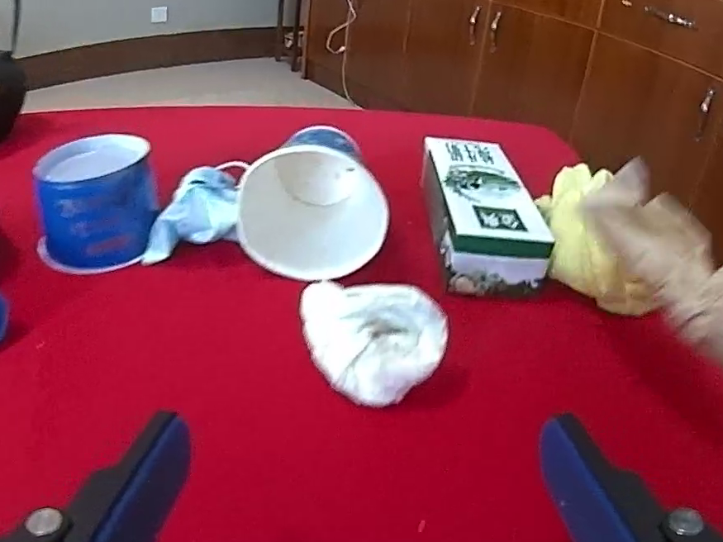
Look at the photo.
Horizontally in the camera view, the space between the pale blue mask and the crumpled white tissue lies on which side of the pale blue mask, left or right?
right
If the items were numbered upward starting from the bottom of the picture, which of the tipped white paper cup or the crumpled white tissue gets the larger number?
the tipped white paper cup
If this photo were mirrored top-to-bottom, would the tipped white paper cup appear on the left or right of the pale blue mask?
right
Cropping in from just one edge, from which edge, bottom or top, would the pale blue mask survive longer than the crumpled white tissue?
bottom
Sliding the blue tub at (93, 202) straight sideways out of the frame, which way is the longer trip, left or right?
right
